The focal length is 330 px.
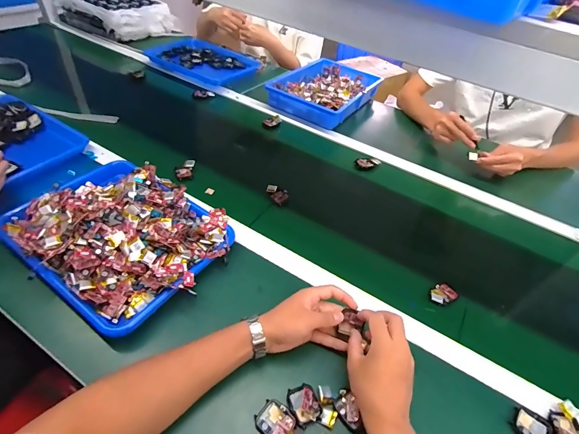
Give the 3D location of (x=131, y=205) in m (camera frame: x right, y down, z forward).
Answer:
(-0.252, -0.018, 0.531)

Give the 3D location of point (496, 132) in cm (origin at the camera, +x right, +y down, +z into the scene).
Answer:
(61.7, -25.2, 95.7)

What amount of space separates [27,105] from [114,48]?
38.6 cm

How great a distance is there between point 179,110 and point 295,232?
0.55 meters

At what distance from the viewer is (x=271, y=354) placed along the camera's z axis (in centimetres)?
44.7

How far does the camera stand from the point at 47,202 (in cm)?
55.8

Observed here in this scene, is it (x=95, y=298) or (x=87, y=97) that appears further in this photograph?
(x=87, y=97)

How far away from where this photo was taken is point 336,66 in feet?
3.61

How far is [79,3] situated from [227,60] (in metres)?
0.53

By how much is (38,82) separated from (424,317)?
170.0 centimetres

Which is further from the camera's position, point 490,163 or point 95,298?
point 490,163

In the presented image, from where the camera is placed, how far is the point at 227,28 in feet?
3.71

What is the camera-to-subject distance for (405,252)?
87.3cm

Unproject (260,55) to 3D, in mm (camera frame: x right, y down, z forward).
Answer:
(-103, -584, 1186)

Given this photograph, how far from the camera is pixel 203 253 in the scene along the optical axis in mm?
535

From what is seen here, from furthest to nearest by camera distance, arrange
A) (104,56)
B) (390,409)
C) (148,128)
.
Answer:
(104,56), (148,128), (390,409)

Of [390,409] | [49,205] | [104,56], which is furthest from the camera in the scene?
[104,56]

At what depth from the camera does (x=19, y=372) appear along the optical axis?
1.783 ft

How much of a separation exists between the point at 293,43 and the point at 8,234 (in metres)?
1.04

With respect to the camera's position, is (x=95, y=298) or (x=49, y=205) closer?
(x=95, y=298)

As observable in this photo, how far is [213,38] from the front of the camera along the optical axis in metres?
1.27

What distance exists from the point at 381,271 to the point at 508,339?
0.31m

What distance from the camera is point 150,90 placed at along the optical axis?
3.111 ft
